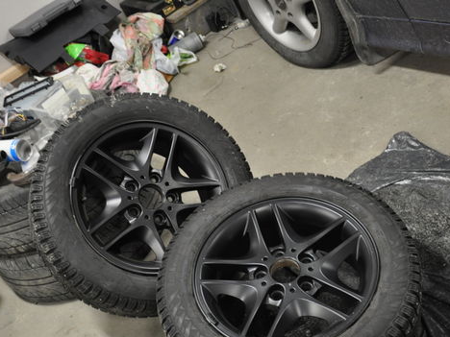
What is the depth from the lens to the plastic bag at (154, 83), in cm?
348.0
